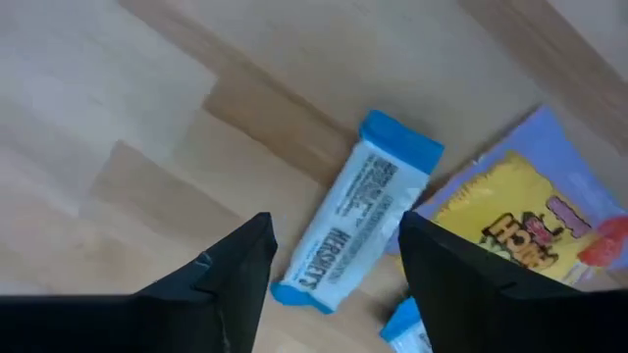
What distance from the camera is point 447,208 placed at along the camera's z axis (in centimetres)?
12.8

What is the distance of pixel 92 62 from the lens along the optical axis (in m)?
0.113

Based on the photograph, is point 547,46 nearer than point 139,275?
Yes

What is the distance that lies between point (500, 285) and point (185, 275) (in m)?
0.062

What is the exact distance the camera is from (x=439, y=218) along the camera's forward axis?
0.423ft

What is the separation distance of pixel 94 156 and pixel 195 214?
0.149ft

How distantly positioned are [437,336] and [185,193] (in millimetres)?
104

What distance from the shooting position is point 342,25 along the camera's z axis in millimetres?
108

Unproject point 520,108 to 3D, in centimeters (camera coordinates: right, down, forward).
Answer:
(7.7, -2.4, 11.7)

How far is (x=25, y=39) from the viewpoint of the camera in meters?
0.111

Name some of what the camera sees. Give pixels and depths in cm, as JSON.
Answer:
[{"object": "blue-and-white candy", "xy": [352, 226], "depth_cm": 12.4}, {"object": "yellow packet", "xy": [520, 216], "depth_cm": 12.8}]

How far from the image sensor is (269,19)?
10.8 centimetres

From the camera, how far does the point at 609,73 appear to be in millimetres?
112

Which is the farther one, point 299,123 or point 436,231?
point 299,123

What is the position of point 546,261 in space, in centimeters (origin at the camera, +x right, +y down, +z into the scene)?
(9.9, 3.7, 13.4)

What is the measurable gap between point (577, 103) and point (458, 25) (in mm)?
55

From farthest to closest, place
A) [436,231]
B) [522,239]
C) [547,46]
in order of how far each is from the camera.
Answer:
[522,239] > [547,46] > [436,231]

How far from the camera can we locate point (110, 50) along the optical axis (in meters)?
0.112
